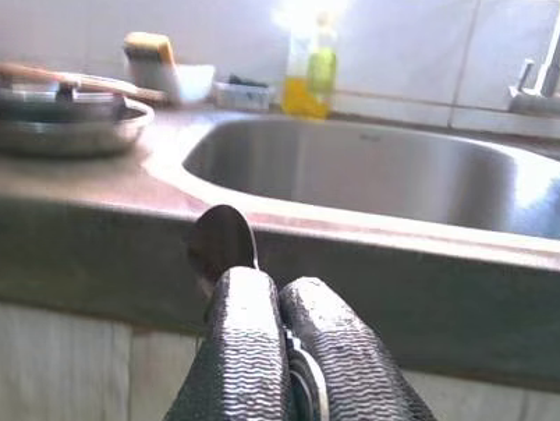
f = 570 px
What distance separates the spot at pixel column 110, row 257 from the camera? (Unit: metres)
It's about 0.346 m away.
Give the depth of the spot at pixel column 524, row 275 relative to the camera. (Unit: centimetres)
The depth is 33.5 cm.
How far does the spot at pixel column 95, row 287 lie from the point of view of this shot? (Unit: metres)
Close to 0.353 m.
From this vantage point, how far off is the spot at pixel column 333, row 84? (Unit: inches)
The spot at pixel column 333, row 84 sits about 31.6 in away.
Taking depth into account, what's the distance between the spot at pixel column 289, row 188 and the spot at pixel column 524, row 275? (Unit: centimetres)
49.5 cm
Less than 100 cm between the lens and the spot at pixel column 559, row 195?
yep
